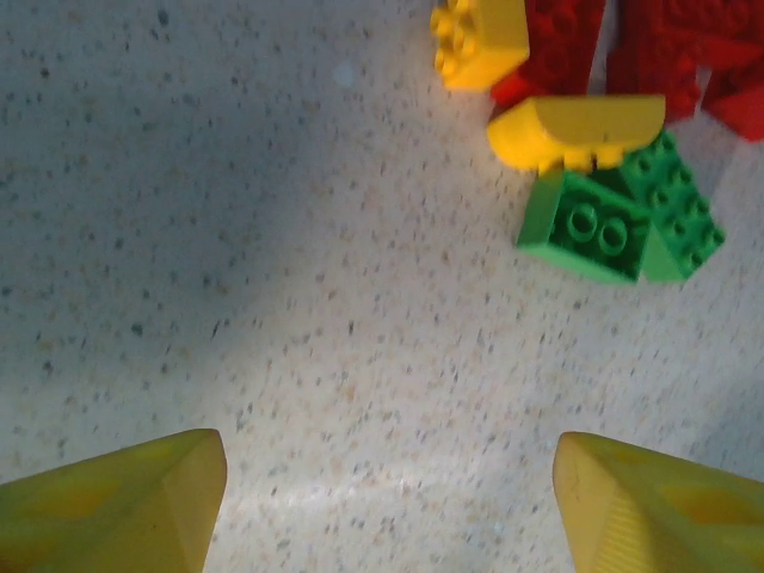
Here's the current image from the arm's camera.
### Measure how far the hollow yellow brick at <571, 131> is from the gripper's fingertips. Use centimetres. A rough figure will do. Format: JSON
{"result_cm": 14}

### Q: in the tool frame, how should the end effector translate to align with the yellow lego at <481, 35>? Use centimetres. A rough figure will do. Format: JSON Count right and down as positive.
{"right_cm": 3, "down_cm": -8}

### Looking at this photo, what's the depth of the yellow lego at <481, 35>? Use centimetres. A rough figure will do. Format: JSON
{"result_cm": 16}

